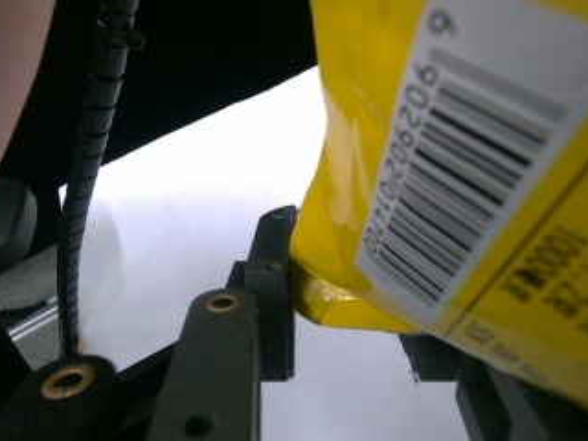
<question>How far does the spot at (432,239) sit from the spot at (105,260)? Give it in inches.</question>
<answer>around 11.3 in</answer>
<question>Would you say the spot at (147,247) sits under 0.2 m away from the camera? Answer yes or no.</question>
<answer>no</answer>
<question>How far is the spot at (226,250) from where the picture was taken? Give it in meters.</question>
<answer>around 0.271 m</answer>
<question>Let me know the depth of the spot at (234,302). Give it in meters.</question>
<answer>around 0.073 m</answer>
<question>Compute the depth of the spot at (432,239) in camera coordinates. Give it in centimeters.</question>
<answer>around 5.4 cm</answer>
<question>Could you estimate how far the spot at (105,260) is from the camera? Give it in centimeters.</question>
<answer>around 29.3 cm</answer>
